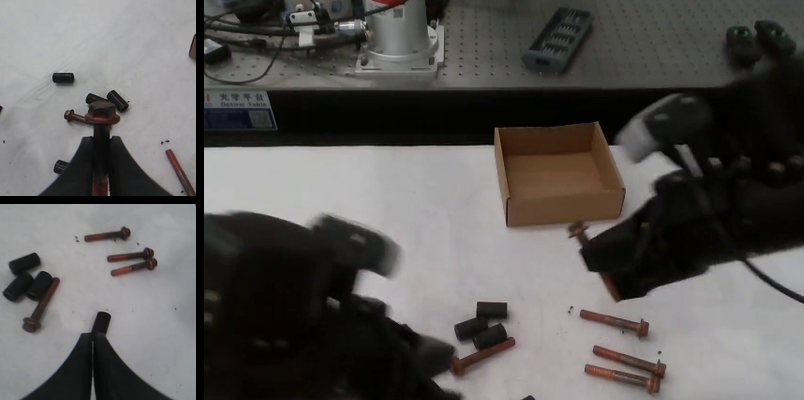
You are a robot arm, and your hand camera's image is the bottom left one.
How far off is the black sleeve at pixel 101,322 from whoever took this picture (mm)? About 241 mm.
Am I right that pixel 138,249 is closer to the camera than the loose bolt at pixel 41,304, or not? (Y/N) N
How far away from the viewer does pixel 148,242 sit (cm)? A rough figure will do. It's roughly 35 cm from the lens.
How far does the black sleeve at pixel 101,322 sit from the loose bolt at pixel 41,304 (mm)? Straight line: 74 mm.
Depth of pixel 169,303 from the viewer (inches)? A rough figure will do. I'd estimate 12 in.
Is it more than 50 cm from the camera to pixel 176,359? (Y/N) N
